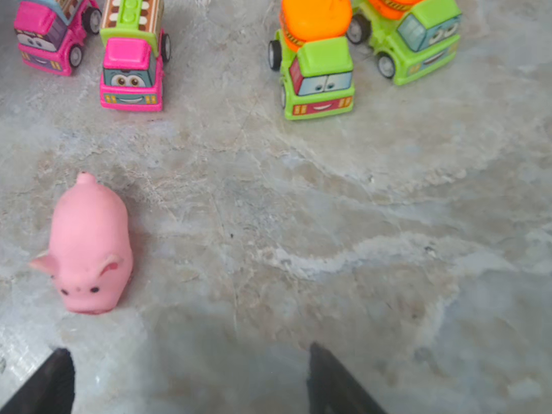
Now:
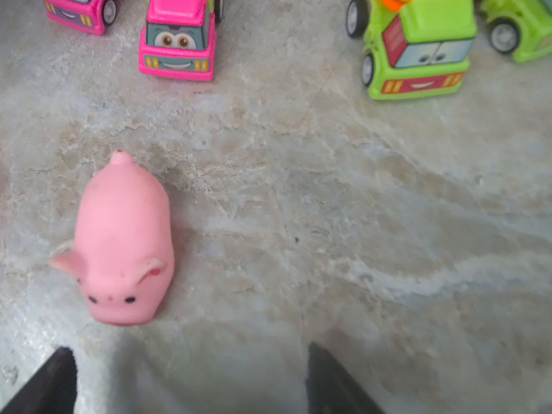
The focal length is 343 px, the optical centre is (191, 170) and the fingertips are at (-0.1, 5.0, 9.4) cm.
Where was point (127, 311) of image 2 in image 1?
[93, 300]
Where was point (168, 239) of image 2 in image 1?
[127, 241]
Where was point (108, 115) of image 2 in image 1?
[77, 143]
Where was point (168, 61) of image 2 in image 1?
[124, 97]
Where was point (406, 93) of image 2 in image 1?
[312, 113]
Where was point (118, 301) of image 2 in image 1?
[84, 291]
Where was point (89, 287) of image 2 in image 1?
[61, 282]
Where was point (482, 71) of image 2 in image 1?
[373, 93]
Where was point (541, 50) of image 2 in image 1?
[412, 75]
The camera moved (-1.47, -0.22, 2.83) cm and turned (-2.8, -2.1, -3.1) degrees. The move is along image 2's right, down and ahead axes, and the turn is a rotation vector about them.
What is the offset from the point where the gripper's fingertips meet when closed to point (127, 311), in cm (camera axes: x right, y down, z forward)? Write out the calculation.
Same point in image 1: (93, 300)
Lens distortion: small
Without the rotation = (93, 300) rotated by (2.8, 2.1, 3.1) degrees = (102, 275)
Disparity in y = 275 - 311 = -36 px
Pixels from centre = 275 - 170 = 105 px
Depth = (focal length · move down - pixels from centre · move ahead) / disparity = (343 · (-0.22) - 105 · 2.83) / (-36) = (-75.46 - 297.15) / (-36) = -372.61 / (-36) = 10.4 cm
Right of the camera ≈ -1.9 cm
Down from the camera ≈ 4.0 cm
Offset = (right, down, depth) - fingertips = (-1.9, 4.0, 10.4) - (-0.1, 5.0, 9.4) = (-1.8, -1.0, 1.0) cm
Between the fingers? maybe
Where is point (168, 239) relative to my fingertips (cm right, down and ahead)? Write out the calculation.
Same point in image 1: (127, 241)
Lens distortion: small
Without the rotation = (127, 241) rotated by (2.8, 2.1, 3.1) degrees = (137, 220)
Disparity in x = 137 - 168 = -31 px
Pixels from centre = 137 - 191 = -54 px
Depth = (focal length · move right - pixels from centre · move ahead) / disparity = (343 · (-1.47) - (-54) · 2.83) / (-31) = (-504.21 - (-152.82)) / (-31) = -351.39 / (-31) = 11.3 cm
Right of the camera ≈ -0.7 cm
Down from the camera ≈ 2.1 cm
Offset = (right, down, depth) - fingertips = (-0.7, 2.1, 11.3) - (-0.1, 5.0, 9.4) = (-0.6, -2.9, 1.9) cm
Between the fingers? no
